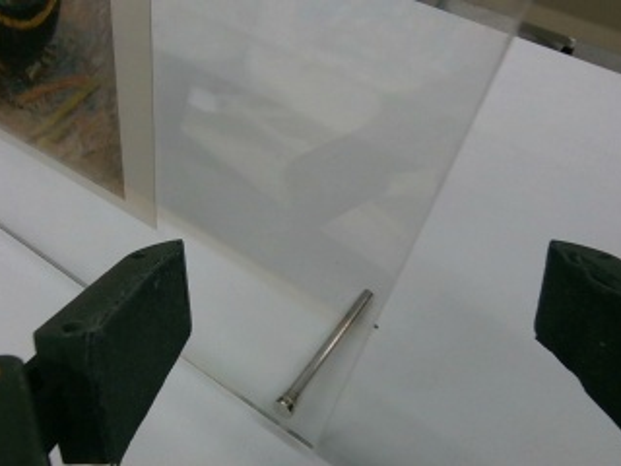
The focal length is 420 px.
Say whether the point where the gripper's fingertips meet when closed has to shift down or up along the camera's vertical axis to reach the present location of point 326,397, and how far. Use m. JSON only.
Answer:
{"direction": "down", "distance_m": 0.054}

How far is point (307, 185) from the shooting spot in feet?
0.757

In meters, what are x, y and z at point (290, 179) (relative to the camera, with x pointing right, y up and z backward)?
(-0.011, 0.029, -0.232)

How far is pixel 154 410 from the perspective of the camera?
0.482ft

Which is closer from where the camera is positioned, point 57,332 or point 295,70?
point 57,332

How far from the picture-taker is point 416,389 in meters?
0.161

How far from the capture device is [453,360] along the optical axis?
0.170 metres

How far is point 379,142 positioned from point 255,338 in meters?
0.152

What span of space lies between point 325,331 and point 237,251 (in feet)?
0.182

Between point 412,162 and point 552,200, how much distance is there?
0.086 metres

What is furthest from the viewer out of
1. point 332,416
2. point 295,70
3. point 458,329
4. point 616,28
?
point 616,28

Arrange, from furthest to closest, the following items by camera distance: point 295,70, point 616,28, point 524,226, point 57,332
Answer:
1. point 616,28
2. point 295,70
3. point 524,226
4. point 57,332

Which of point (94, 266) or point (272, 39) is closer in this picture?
point (94, 266)

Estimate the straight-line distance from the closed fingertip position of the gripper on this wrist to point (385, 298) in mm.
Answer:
81

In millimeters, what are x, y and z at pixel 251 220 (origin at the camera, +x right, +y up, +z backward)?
(-29, 6, -210)

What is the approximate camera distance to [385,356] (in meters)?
0.169

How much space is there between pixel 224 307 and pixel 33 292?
7.6 centimetres

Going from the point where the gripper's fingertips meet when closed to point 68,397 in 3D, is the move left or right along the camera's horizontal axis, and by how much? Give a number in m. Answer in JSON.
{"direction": "left", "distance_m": 0.049}

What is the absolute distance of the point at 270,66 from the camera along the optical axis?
0.312m

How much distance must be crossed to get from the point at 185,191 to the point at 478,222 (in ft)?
0.511

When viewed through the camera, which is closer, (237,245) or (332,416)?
(332,416)

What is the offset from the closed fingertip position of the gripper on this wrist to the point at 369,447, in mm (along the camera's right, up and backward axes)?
(7, -68, -34)

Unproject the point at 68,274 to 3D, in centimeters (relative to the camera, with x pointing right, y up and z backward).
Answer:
(-10.1, -1.7, -18.0)

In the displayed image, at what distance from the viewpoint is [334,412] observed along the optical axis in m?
0.152

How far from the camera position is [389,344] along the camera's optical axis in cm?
17.2

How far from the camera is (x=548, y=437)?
15.3 centimetres

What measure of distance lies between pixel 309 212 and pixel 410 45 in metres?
0.227
